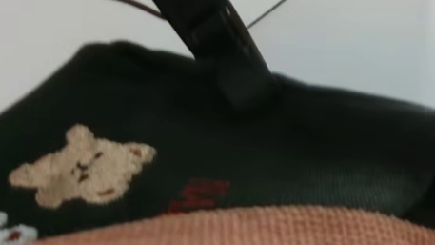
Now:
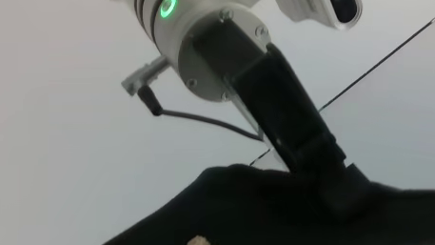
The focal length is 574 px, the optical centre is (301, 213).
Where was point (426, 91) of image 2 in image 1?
[359, 16]
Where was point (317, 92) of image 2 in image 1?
[245, 12]
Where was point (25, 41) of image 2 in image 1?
out of view
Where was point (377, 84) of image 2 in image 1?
[309, 6]
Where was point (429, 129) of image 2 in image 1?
[360, 56]
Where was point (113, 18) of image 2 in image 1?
out of view
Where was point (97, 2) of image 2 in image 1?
out of view
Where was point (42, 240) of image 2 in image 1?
out of view
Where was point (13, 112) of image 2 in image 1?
out of view
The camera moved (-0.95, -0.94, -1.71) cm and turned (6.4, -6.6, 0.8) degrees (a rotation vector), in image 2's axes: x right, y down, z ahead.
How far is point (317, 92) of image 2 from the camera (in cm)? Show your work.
In image 1: (245, 12)
Lens distortion: small
Corrected for the turn = (245, 12) rotated by (-6.4, 6.6, -0.8) degrees = (310, 83)
Disparity in y = 83 − 92 = -9 px, too small to triangulate
Estimated depth ≈ 90.0 cm
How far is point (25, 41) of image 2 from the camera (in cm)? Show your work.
In image 1: out of view, so can't triangulate
Estimated depth ≈ 69.0 cm
